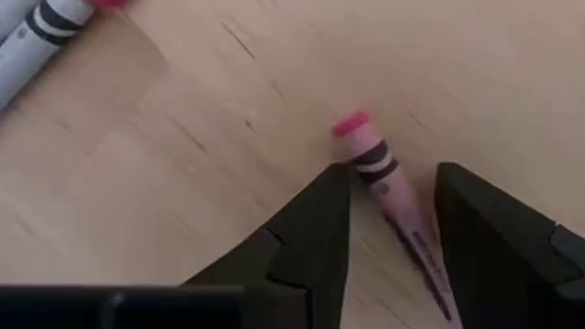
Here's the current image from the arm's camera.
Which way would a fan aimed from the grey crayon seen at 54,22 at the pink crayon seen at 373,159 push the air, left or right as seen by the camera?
right
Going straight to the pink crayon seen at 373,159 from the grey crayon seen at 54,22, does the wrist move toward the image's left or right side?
right
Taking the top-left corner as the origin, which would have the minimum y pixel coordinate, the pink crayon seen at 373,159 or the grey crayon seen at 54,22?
the grey crayon
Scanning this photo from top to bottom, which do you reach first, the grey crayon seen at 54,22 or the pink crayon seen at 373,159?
the grey crayon
